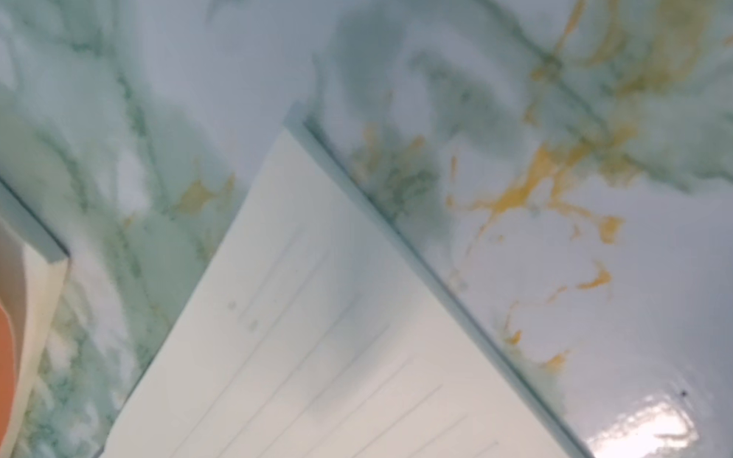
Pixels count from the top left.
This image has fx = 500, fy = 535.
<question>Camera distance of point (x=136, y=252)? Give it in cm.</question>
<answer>Approximately 14 cm</answer>
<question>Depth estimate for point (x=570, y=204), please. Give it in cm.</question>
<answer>Approximately 8 cm</answer>
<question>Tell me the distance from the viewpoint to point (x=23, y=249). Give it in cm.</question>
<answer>Approximately 16 cm</answer>
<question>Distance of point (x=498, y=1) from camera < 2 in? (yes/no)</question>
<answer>No</answer>
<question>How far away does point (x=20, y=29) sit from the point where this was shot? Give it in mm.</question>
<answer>Approximately 138 mm</answer>
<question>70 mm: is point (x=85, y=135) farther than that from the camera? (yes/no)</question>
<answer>Yes</answer>
